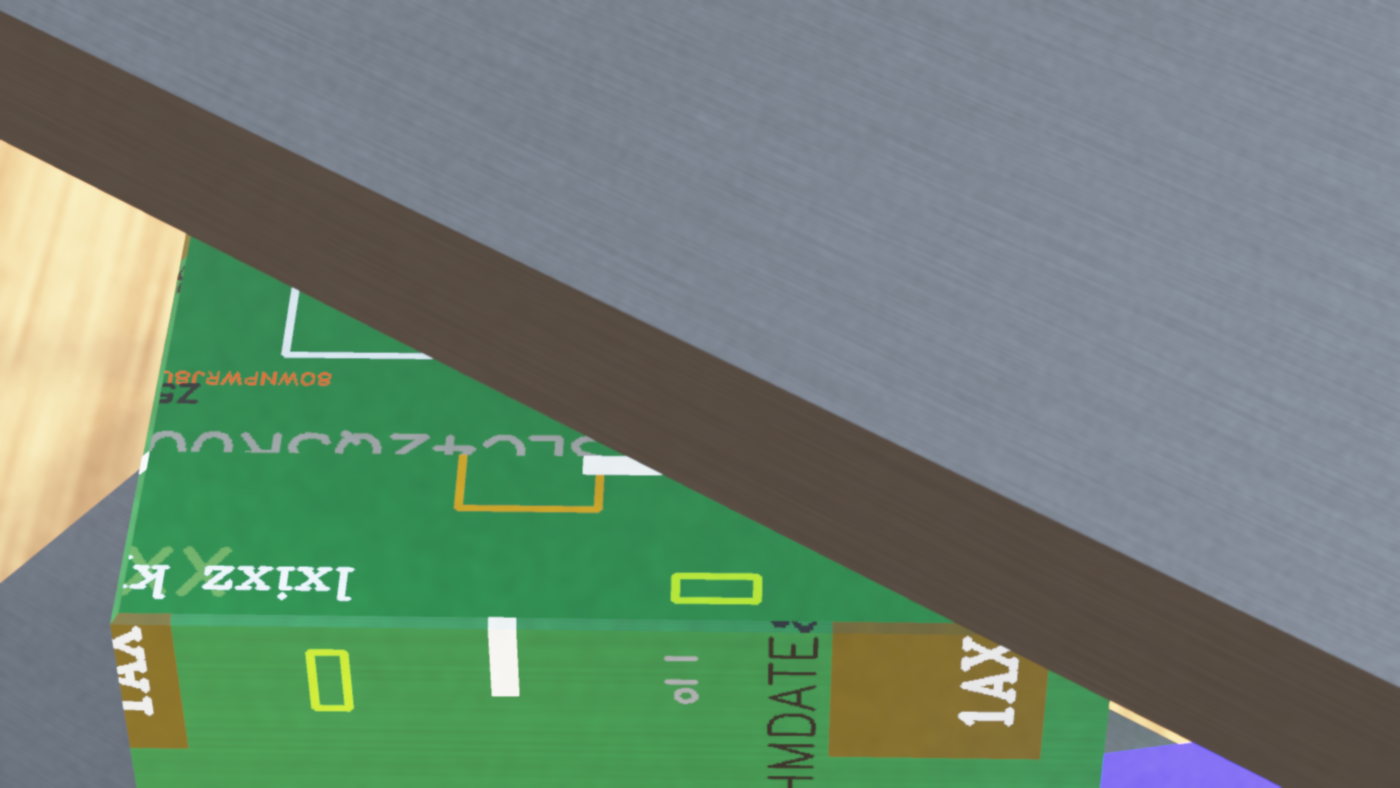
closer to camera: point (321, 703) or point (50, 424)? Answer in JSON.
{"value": "point (321, 703)"}
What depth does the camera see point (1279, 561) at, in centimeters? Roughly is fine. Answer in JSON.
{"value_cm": 22}
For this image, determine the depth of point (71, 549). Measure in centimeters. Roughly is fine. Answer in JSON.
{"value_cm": 60}
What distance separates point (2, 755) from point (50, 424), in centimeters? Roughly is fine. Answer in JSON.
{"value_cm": 9}
